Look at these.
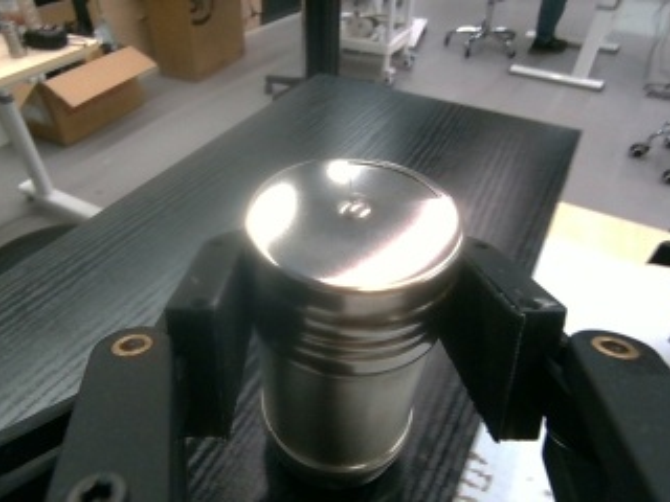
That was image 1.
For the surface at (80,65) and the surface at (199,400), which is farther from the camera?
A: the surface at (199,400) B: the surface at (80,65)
B
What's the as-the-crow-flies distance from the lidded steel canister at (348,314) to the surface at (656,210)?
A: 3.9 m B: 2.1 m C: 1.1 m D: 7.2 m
B
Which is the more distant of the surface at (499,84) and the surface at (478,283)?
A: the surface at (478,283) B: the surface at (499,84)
B
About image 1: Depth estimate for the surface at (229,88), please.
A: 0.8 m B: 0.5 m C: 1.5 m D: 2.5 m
D
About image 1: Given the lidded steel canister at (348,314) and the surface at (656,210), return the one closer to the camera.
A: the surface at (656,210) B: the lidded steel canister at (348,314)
B
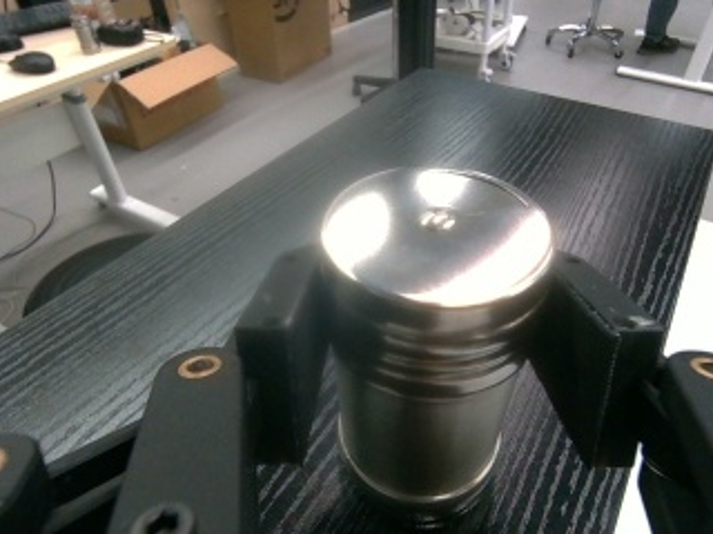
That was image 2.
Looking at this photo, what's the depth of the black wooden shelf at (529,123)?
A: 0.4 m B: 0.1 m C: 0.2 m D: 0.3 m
D
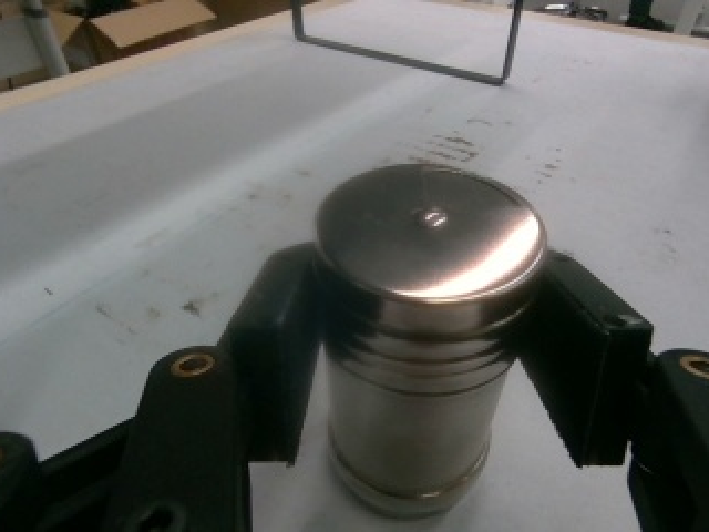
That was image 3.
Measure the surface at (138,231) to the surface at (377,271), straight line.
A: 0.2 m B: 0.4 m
A
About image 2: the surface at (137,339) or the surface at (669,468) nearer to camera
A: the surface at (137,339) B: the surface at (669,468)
B
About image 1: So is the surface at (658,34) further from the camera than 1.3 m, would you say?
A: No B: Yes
B
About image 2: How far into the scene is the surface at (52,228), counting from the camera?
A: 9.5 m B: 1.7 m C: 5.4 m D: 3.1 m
B
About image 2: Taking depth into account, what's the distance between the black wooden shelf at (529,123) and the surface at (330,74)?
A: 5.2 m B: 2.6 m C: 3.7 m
B
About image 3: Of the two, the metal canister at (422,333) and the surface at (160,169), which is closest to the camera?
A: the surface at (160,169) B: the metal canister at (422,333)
B
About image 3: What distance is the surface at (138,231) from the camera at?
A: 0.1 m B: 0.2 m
B
